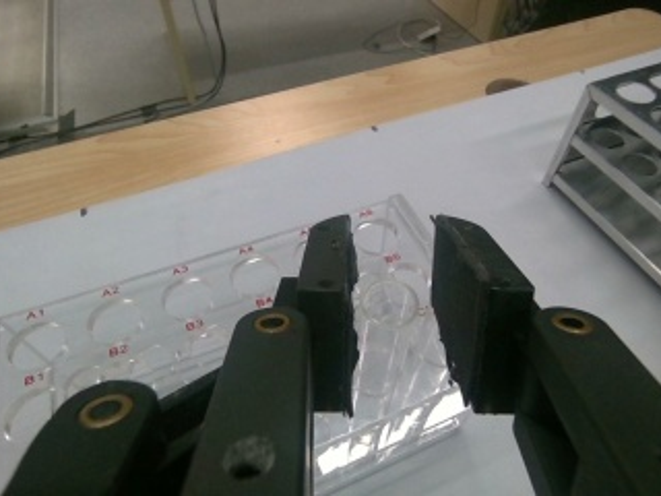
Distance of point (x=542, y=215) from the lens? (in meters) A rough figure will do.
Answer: about 0.27 m
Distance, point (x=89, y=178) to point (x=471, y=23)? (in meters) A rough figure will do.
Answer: about 1.79 m
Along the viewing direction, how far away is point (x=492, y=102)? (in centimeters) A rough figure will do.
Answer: about 35 cm
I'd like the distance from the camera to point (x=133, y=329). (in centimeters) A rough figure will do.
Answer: about 15 cm
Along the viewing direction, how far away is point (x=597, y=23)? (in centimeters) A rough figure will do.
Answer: about 47 cm
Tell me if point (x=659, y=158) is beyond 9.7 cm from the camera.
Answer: yep
